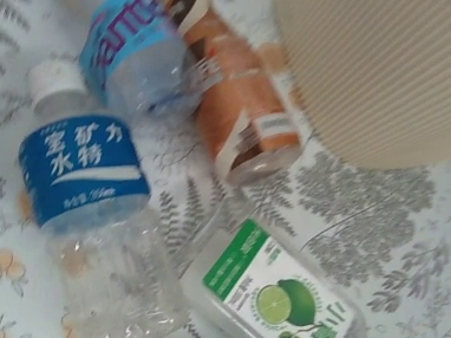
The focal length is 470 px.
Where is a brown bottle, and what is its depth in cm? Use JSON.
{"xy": [248, 131], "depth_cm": 27.7}
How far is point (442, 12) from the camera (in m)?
0.248
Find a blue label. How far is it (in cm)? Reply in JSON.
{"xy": [80, 161], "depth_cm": 22.9}
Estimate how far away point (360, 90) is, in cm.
31.7
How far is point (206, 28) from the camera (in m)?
0.303
